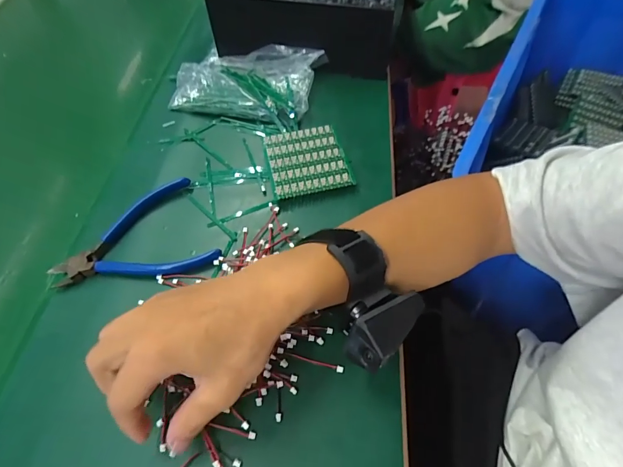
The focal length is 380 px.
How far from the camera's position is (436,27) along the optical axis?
91.1 centimetres

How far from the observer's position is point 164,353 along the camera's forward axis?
20.7cm

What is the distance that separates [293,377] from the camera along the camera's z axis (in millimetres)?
280

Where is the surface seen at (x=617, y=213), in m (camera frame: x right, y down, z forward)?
(0.190, -0.013, 0.235)

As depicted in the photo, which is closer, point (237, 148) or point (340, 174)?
point (340, 174)

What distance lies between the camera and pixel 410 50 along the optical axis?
3.081ft

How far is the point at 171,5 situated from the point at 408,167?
3.357 feet

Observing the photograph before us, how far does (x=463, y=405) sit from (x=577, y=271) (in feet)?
0.801

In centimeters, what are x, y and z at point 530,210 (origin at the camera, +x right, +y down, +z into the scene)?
(16.1, -1.7, 27.8)

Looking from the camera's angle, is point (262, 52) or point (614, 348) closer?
point (614, 348)

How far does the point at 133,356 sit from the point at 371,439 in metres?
0.162

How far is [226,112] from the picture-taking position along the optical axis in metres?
0.456

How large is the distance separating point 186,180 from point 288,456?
27.3 cm

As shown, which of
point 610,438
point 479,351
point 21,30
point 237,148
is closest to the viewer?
point 610,438

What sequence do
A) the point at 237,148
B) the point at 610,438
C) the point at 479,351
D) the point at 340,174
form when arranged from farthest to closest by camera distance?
the point at 479,351 → the point at 237,148 → the point at 340,174 → the point at 610,438

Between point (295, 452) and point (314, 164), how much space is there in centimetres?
25.8

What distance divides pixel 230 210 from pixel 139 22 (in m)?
1.200

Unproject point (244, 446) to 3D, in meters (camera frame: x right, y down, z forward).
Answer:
(-0.045, 0.144, 0.256)

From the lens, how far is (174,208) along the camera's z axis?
382 mm

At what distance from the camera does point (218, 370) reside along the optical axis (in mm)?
217

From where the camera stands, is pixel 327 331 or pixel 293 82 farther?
pixel 293 82

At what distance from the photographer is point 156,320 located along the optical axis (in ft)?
0.713

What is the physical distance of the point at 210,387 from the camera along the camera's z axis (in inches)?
8.67
